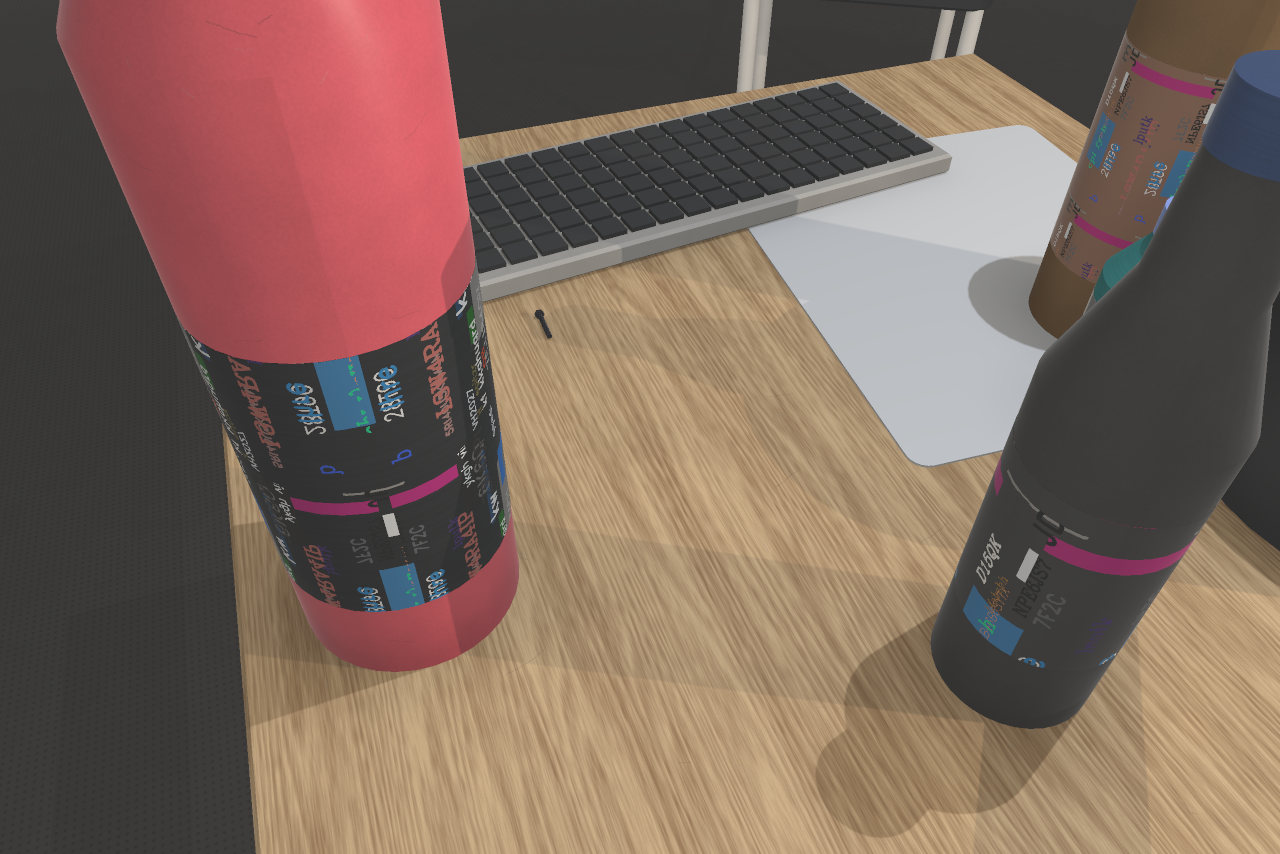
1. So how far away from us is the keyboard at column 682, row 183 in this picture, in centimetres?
58.5
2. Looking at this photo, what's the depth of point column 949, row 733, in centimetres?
33.9
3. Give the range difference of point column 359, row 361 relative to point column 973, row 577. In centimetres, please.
-6.6
